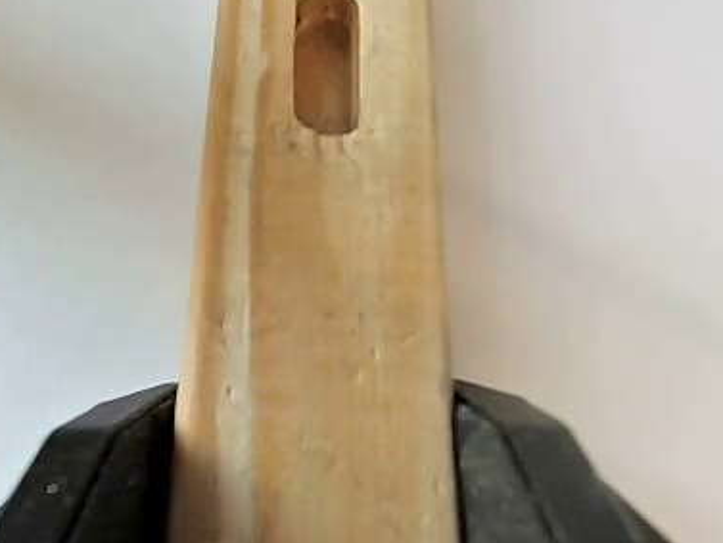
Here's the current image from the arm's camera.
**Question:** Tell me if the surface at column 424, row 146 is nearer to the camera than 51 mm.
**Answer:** no

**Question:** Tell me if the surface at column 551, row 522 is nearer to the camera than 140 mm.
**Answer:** yes

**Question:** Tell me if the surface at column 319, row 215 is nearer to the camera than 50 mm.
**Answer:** no

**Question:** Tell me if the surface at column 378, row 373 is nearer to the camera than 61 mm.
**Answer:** no

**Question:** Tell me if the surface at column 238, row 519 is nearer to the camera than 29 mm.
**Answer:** no

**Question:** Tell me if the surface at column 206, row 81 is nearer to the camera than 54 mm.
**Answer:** no

